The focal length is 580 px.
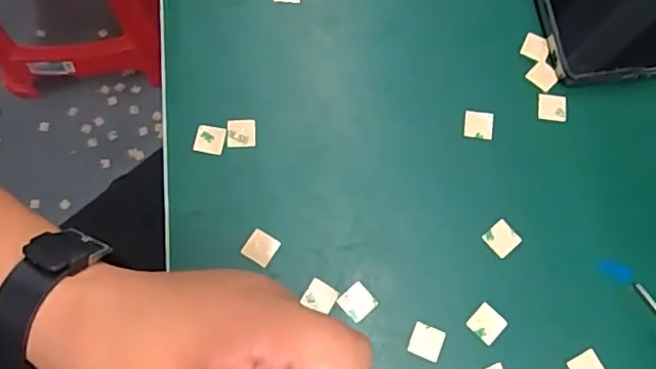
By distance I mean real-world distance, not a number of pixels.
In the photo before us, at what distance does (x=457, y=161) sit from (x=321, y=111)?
0.080 meters

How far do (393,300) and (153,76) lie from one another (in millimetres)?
898

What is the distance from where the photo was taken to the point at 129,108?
3.581 feet

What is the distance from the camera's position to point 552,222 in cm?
31.0

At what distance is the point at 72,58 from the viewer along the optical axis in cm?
99.1

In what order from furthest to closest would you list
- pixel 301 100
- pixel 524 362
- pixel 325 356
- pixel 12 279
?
pixel 301 100 → pixel 524 362 → pixel 12 279 → pixel 325 356

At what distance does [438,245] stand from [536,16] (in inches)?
6.05

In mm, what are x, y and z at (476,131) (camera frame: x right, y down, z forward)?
(82, -29, 325)

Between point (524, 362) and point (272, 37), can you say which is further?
point (272, 37)

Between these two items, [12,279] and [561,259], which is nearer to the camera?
[12,279]

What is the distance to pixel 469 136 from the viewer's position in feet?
1.063

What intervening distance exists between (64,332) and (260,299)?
0.251ft

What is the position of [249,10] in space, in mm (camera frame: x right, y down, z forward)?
(-46, -103, 345)

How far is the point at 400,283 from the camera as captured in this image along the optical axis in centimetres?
29.9

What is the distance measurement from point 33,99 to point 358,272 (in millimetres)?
1020

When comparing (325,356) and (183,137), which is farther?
(183,137)

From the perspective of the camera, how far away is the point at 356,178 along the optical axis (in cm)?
31.4

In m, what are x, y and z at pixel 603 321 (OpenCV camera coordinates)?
(0.139, 0.069, 0.296)

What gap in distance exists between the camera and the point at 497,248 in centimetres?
30.6

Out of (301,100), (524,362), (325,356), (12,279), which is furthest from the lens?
(301,100)

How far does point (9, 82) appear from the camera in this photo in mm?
1079

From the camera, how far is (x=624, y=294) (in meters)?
0.299

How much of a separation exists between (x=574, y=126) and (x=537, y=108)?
23 mm
